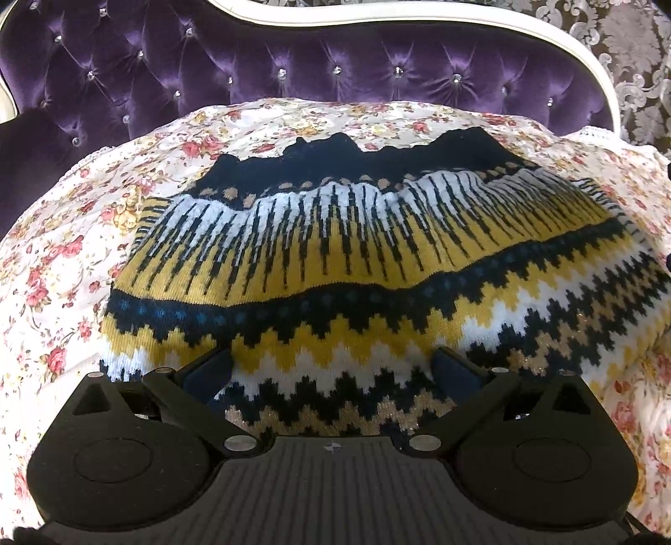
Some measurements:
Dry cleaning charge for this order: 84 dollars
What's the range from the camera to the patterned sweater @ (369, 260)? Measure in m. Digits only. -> 0.157
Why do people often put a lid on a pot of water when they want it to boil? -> A lid traps heat, so the water boils sooner.
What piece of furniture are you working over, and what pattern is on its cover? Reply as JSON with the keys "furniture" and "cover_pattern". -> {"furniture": "bed", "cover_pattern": "floral"}
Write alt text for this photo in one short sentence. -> A robot gripper reaches toward a navy, mustard and white knitted garment on a floral-covered bed.
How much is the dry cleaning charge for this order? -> The dry cleaning charge is 84 dollars.
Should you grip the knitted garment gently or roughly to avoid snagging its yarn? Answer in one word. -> Gently
